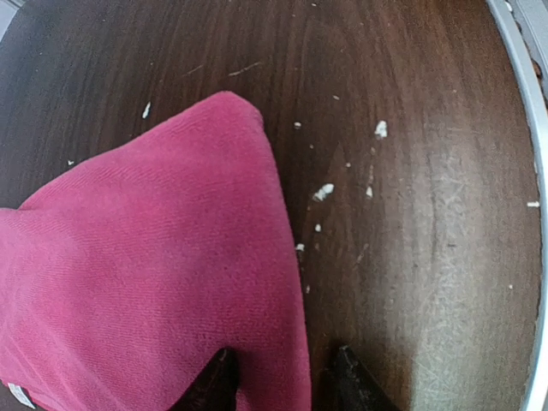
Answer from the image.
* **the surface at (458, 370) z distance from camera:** 8.3cm
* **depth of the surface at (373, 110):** 10.4cm
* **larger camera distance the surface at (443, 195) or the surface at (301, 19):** the surface at (301, 19)
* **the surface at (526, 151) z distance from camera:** 8.5cm
